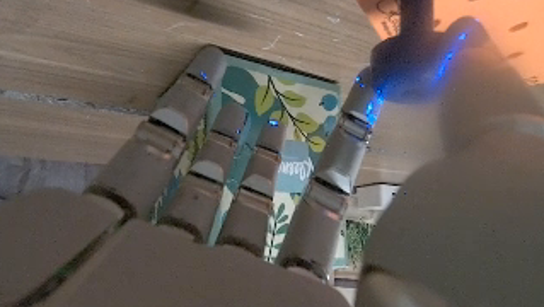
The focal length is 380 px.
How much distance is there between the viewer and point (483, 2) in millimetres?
173

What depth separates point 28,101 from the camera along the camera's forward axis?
31.8cm

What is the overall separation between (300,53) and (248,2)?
6.2 centimetres

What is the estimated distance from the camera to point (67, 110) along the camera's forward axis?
0.34 m

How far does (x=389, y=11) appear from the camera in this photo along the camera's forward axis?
17.2 centimetres

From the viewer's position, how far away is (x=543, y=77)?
0.26 metres

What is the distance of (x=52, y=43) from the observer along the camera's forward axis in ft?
0.75

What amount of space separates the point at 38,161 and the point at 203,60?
1.364 feet

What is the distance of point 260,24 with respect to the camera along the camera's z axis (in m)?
0.21

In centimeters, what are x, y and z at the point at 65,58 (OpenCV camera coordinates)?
(-13.5, -5.7, 24.8)

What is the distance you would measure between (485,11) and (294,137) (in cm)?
12.3

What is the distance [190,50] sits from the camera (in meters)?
0.24

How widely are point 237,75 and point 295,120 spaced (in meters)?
0.05

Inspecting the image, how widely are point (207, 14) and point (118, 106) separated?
0.17m

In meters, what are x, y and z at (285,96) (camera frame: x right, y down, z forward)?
(0.009, -0.035, 0.256)

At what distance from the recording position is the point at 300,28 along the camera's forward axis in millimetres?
218

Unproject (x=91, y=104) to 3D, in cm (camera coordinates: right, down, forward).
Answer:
(-15.7, -3.9, 32.9)

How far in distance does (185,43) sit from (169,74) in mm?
48
